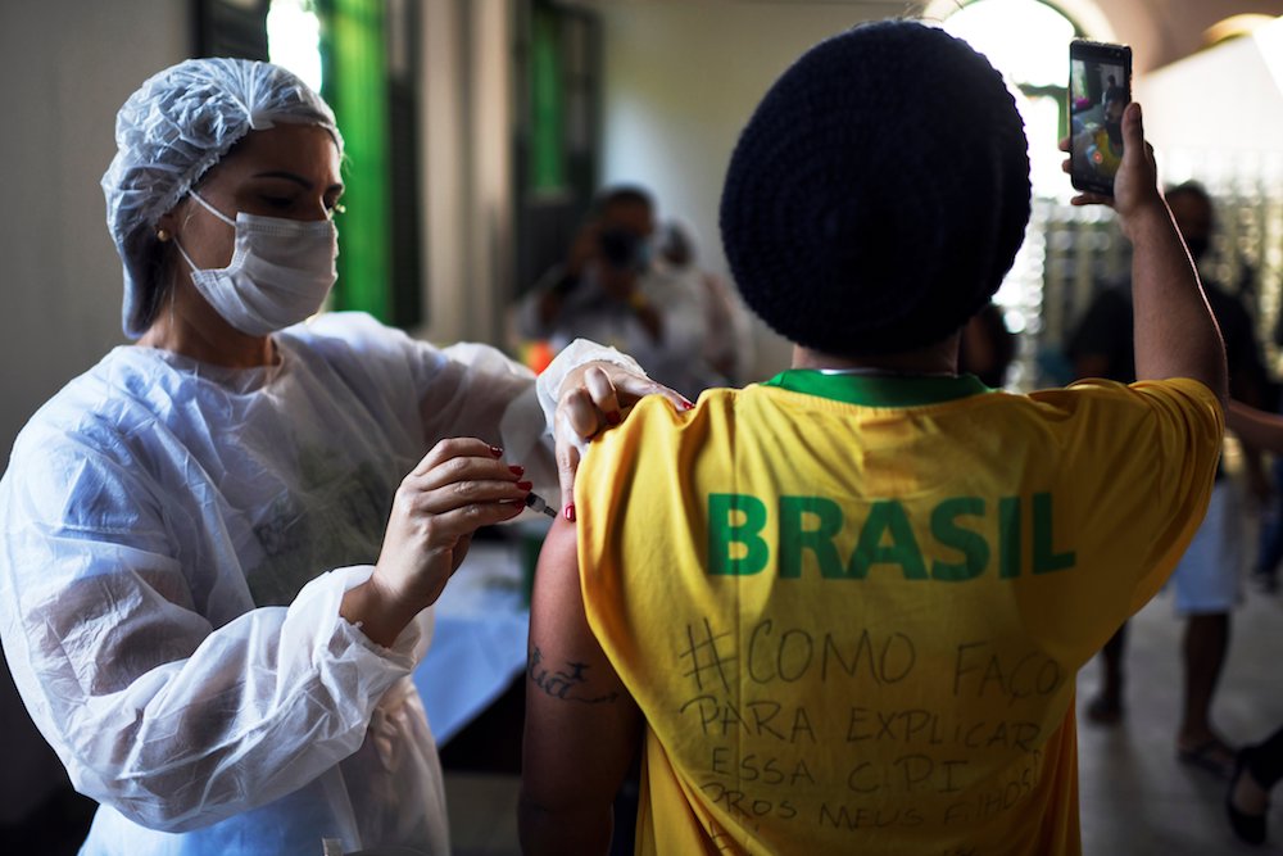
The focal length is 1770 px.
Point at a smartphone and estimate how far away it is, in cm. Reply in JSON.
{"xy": [1097, 112], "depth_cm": 174.3}
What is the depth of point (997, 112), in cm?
144.4
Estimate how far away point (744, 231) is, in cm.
145.5
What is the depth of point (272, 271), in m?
1.932
